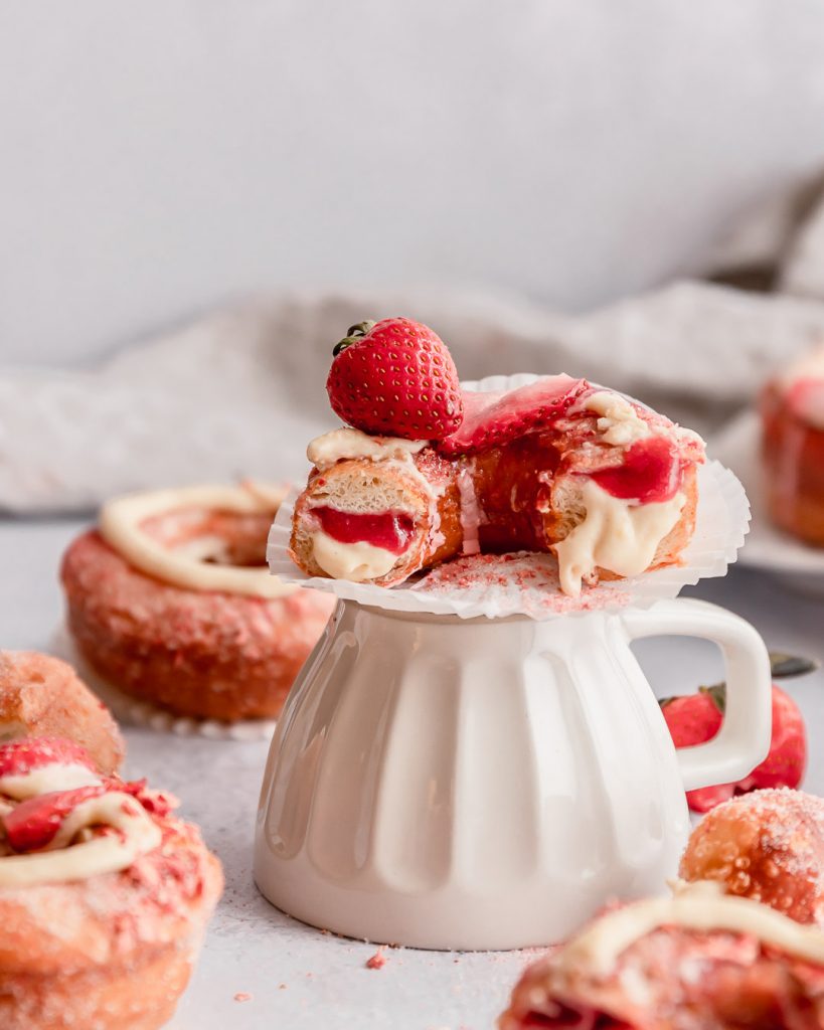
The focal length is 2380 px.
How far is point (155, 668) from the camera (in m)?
0.684
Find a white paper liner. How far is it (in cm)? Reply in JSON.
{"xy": [534, 567], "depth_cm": 53.3}
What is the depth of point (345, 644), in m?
0.557
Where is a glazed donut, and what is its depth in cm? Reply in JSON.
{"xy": [506, 490], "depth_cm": 54.0}
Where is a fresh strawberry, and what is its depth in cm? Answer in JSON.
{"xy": [708, 722], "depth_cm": 62.3}
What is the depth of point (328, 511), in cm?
52.4
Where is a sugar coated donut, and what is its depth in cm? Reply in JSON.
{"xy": [190, 603], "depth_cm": 68.0}
